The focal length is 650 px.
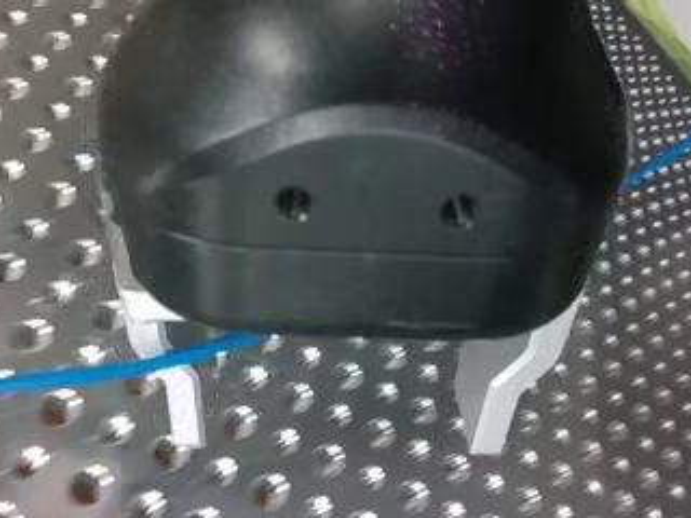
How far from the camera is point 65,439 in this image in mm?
191

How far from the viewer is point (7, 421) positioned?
0.615 ft

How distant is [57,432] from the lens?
0.626ft

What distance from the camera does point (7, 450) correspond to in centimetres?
18.4

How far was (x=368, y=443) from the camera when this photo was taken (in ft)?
0.79

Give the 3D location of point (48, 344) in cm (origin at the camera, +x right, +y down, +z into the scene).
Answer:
(-9.0, 2.6, 20.0)

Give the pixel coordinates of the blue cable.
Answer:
(39, 378)

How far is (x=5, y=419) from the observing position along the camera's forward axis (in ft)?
0.61

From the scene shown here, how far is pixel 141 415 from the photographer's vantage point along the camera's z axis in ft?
0.67

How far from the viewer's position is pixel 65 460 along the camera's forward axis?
18.8 centimetres
